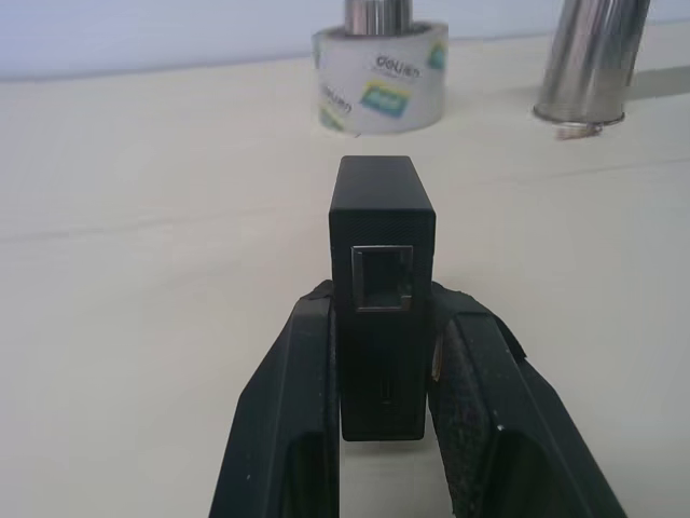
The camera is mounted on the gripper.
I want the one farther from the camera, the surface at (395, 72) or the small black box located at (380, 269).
The surface at (395, 72)

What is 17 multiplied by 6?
102

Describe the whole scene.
A gripper with two dark fingers holds a black rectangular object with a square, silver-edged frame on its front. Behind it is a pale surface with a printed roll that looks like tape and shiny metal cylindrical objects near the top of the view.

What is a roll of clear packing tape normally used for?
Sealing boxes and parcels

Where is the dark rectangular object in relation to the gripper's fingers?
It is between the gripper's two fingers.

